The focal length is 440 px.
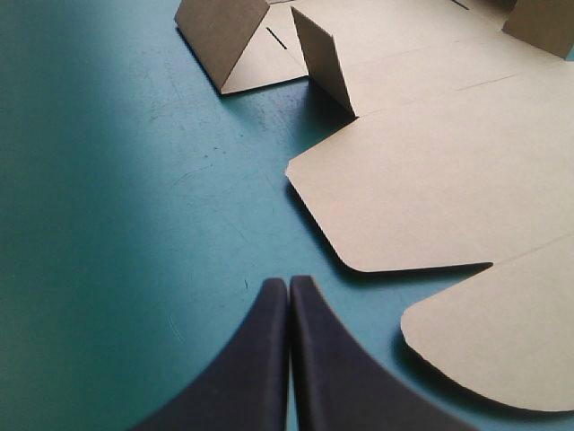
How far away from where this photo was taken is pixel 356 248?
332mm

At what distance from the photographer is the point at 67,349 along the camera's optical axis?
0.902 feet

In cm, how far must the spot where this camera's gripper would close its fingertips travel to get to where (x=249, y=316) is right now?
2.8

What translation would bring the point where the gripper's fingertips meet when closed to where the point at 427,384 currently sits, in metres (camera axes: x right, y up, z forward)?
(0.084, -0.082, 0.145)

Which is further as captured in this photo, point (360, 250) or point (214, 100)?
point (214, 100)

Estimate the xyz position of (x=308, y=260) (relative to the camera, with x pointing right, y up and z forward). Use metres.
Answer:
(0.019, -0.050, 0.325)

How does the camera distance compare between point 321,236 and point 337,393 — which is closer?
point 337,393

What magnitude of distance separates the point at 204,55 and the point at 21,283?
0.311m

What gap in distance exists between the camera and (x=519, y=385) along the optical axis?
0.866 feet

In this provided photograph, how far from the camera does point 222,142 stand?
416 millimetres

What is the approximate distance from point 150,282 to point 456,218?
0.238 meters

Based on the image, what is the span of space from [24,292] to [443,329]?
10.96 inches

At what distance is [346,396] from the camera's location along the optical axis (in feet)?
0.216

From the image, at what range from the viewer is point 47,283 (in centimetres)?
30.7

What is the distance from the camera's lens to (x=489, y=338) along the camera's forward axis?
0.285 metres

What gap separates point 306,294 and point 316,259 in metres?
0.225

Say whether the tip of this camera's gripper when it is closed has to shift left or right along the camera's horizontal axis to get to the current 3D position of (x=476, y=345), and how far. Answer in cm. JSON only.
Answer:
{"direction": "right", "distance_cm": 12.0}

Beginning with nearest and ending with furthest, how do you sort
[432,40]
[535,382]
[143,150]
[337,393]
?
[337,393], [535,382], [143,150], [432,40]

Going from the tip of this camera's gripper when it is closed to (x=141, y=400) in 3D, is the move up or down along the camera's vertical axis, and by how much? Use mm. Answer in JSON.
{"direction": "down", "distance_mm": 87}

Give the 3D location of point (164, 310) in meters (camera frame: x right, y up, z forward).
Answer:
(-0.079, -0.077, 0.295)

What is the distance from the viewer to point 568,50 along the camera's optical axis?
52.5 cm

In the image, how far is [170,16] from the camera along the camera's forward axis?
58.9 centimetres

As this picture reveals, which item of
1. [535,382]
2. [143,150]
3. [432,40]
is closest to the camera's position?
[535,382]

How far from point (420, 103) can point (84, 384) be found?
0.389 m

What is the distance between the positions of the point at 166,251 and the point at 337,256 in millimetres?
126

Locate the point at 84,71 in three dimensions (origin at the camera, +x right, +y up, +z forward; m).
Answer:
(-0.219, 0.135, 0.493)

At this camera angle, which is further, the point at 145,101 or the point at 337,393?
the point at 145,101
